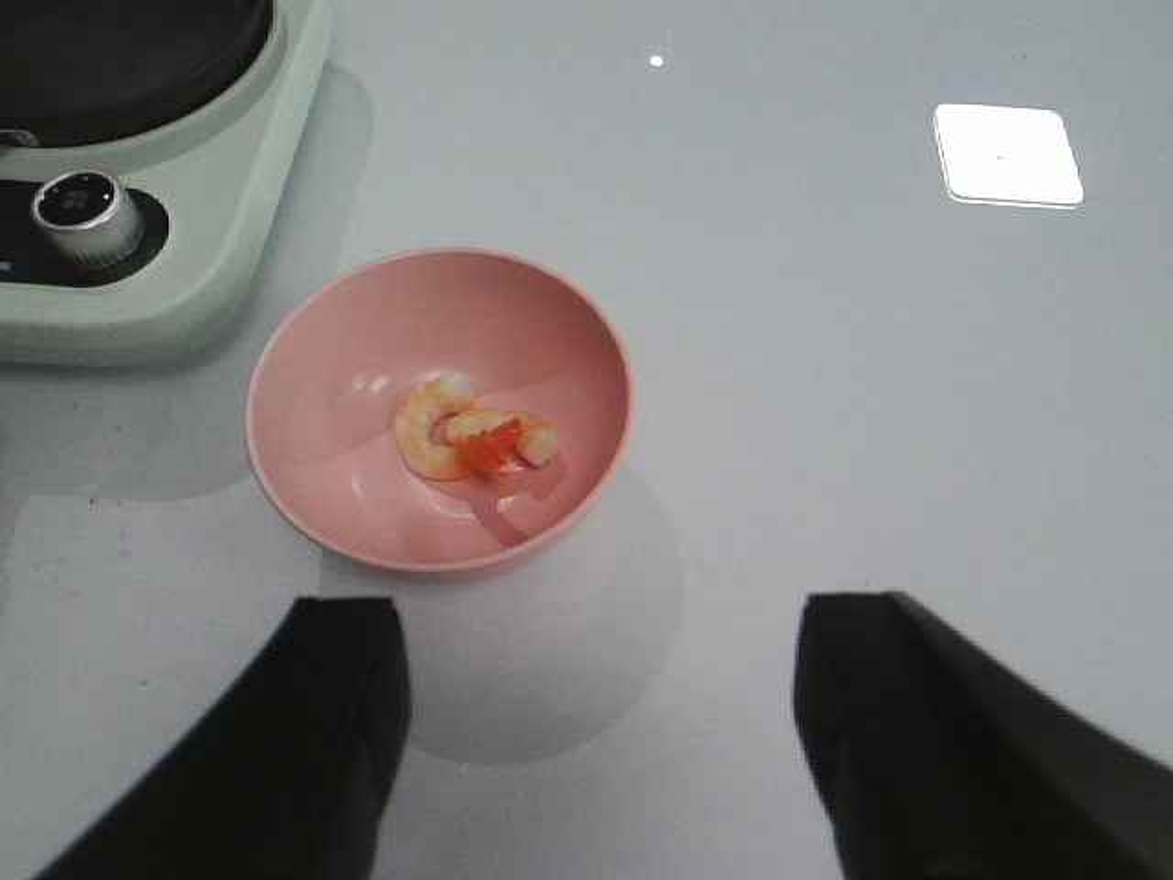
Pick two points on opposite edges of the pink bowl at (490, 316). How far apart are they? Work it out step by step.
Physical size ≈ 13.1 cm
Edge pixels: (246, 412), (631, 412)
Size in the image = 631 - 246 = 385 px
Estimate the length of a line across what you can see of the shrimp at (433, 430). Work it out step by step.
Physical size ≈ 4.1 cm
Edge pixels: (432, 378), (435, 479)
Size in the image = √((435 - 432)² + (479 - 378)²) = 101 px
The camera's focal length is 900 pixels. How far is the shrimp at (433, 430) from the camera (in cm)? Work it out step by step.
Depth = focal length × physical size / size in the image = 900 × 4.1 / 101 = 36.5 cm
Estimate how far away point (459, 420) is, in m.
0.350
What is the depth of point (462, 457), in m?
0.348
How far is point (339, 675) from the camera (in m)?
0.094
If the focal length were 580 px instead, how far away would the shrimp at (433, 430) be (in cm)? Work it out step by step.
Depth = focal length × physical size / size in the image = 580 × 4.1 / 101 = 23.5 cm
